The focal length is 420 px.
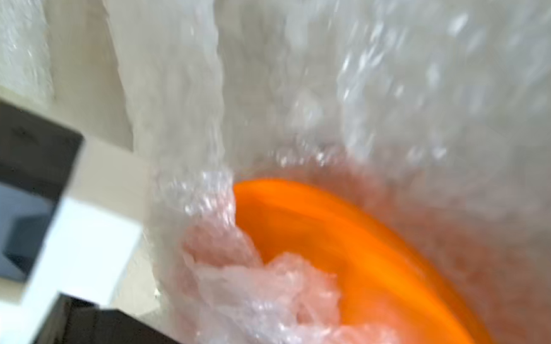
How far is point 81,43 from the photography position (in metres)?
0.263

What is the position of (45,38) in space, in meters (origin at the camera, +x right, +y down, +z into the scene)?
(-0.178, -0.096, 0.304)

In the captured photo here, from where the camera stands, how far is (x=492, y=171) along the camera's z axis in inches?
4.49

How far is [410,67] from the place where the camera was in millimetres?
122

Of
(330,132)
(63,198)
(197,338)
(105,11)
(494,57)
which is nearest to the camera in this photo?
(63,198)

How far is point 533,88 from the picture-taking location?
105mm

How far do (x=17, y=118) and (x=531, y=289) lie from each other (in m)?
0.133

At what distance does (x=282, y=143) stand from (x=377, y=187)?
3.9cm

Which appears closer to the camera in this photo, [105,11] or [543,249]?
[543,249]

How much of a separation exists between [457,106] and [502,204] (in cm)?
2.5

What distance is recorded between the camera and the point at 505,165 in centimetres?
11.2

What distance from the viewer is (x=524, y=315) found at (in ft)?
0.379

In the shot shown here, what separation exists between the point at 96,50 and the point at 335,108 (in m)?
0.178

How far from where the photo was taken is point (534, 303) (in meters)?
0.114

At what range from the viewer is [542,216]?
109 millimetres

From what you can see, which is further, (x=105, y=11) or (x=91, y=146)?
(x=105, y=11)

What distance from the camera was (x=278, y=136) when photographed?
160 millimetres

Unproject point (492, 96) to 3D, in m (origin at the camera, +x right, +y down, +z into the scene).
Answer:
(0.051, -0.017, 0.110)

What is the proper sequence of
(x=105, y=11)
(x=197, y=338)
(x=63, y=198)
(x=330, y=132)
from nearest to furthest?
1. (x=63, y=198)
2. (x=330, y=132)
3. (x=197, y=338)
4. (x=105, y=11)

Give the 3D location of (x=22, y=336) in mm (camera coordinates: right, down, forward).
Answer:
(-64, 39, 101)

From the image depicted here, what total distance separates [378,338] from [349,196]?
4.1cm

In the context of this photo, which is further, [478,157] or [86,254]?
[478,157]

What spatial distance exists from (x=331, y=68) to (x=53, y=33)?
24.7 centimetres
